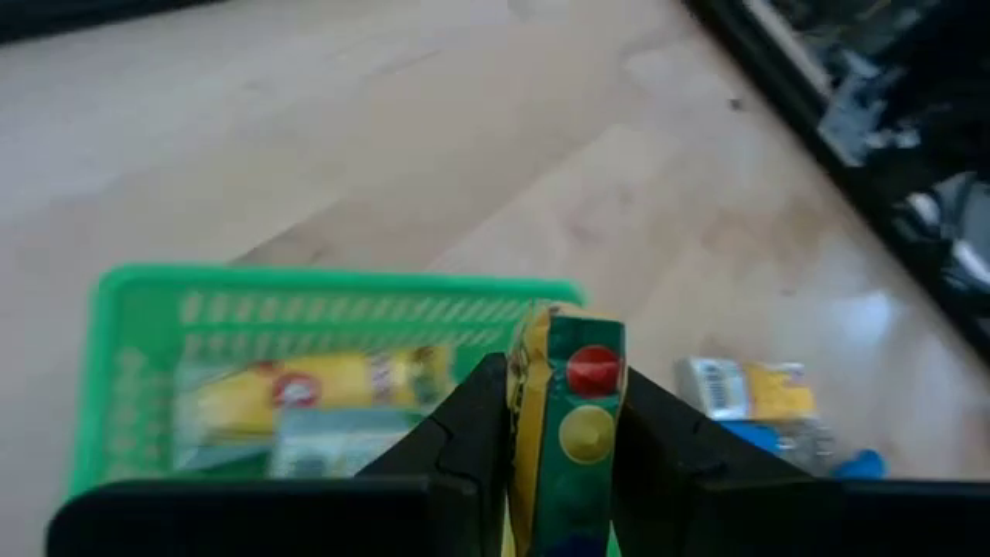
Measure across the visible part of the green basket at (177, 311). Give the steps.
Actual size: about 14.9 cm
Edge pixels: (82, 384), (572, 287)
Size in the image = sqrt((572 - 82)^2 + (384 - 287)^2) = 500 px
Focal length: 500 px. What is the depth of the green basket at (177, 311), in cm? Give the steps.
Distance = focal length * actual size / size in the image = 500 * 14.9 / 500 = 14.9 cm
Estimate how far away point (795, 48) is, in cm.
53.3
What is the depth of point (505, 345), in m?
0.221
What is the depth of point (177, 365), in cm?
15.6
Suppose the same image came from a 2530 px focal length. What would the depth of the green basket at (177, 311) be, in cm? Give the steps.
Distance = focal length * actual size / size in the image = 2530 * 14.9 / 500 = 75.4 cm
